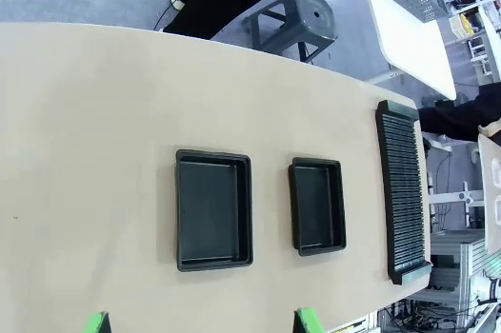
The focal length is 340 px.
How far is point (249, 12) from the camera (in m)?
1.69
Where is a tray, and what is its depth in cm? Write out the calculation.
Position in the image: (213, 180)
Edges: (213, 154), (214, 269)
Span in the image = √((214 − 213)² + (269 − 154)²) = 115 px
Physical span ≈ 18.9 cm
Depth = focal length × physical span / span in the image = 340 × 18.9 / 115 = 55.9 cm
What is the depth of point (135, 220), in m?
0.53
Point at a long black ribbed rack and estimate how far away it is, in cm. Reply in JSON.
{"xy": [395, 118], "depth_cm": 81.2}
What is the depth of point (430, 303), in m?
1.71
